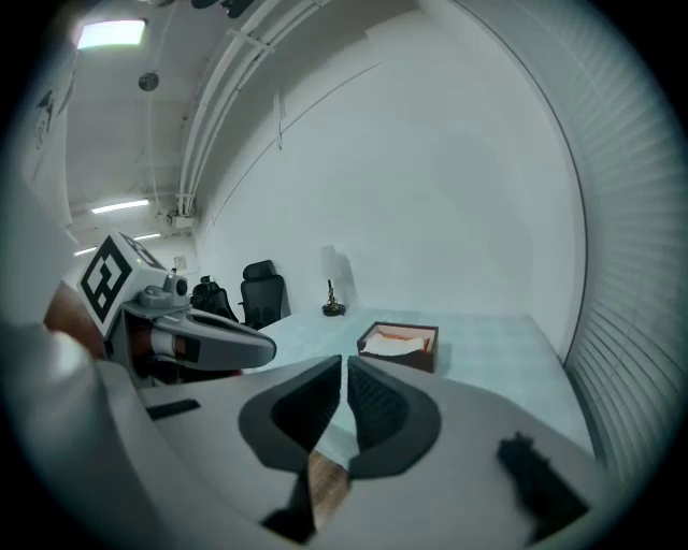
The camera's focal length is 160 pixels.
Which one's further back, the surface at <438, 356> or the box near <398, 347>? -> surface at <438, 356>
I want to know how far the surface at <217, 312> is from the camera. In centimetres, please. -> 175.1
what depth is the surface at <263, 145> at
In centimetres, please. -> 115.5
How far into the scene is the surface at <493, 256>, counting from the camera? In centimetres, please. -> 50.1
Out of the surface at <314, 251> and the surface at <283, 343>, which one is the farther away? -> surface at <314, 251>
Along the viewing direction, how far away is the surface at <286, 206>? In centimetres, please. -> 112.2
How far is it from the surface at <217, 312> over to the surface at <314, 251>? In centimetres, please. -> 172.2
Q: distance between the box near <398, 347> and the surface at <263, 145>? In centimetres, please. -> 179.8
